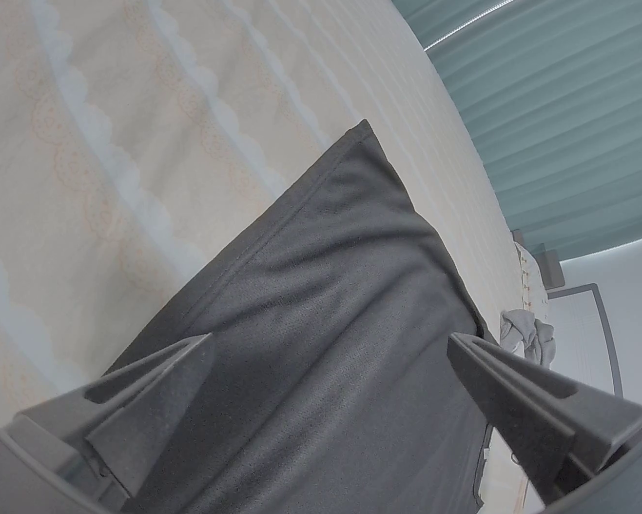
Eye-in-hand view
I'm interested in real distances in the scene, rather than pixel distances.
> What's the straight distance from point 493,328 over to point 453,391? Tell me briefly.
Roughly 306 mm.
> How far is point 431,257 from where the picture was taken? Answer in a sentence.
It's 289 mm away.
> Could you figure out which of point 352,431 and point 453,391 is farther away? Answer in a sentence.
Point 453,391 is more distant.
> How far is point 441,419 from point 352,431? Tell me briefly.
Close to 159 mm.
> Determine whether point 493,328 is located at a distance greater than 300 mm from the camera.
Yes
